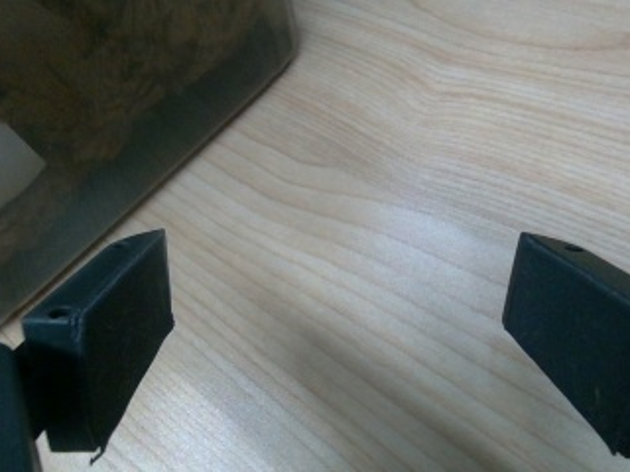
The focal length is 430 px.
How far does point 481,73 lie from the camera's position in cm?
16.4

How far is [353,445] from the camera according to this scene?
11.5 centimetres

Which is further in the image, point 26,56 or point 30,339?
point 26,56

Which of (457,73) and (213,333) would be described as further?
(457,73)

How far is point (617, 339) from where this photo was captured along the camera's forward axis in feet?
0.224

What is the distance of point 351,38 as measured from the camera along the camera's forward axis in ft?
0.628

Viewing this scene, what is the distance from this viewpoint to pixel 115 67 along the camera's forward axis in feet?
0.435

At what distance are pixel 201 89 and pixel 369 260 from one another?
0.091 m

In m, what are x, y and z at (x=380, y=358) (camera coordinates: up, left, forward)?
(-0.035, -0.019, 0.124)

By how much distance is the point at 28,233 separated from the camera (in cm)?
14.4

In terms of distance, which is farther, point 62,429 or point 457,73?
point 457,73

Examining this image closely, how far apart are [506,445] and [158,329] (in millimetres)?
88

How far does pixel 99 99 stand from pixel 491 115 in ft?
0.438

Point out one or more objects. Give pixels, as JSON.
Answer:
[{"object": "see-through brownish wall", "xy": [75, 126]}]

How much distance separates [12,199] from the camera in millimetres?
133

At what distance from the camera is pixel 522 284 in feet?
0.300

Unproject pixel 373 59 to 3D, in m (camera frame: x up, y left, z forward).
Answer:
(0.074, -0.024, 0.182)

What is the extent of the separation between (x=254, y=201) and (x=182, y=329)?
5.3cm
